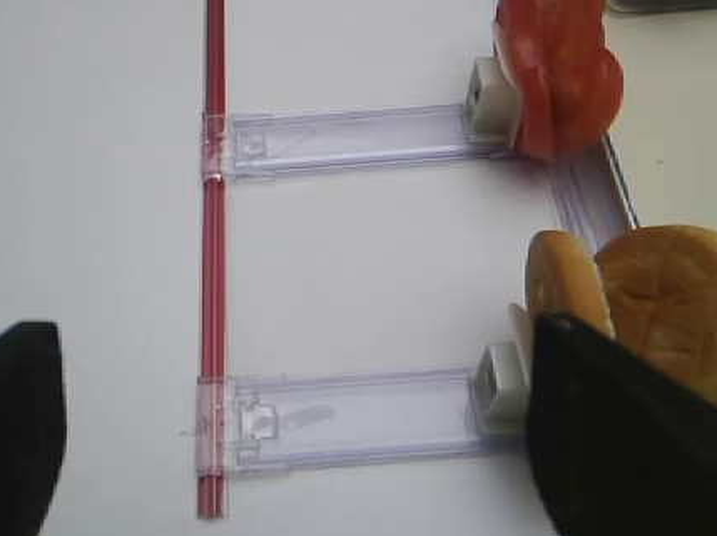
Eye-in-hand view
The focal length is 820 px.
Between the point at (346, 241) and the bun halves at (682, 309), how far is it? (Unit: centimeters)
~14.7 cm
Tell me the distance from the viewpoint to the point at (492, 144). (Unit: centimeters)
~40.8 cm
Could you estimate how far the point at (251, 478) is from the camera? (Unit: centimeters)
~33.3 cm
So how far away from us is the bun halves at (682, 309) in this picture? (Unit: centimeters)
~30.0 cm
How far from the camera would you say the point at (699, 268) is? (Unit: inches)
~11.6 in
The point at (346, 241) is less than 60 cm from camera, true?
Yes
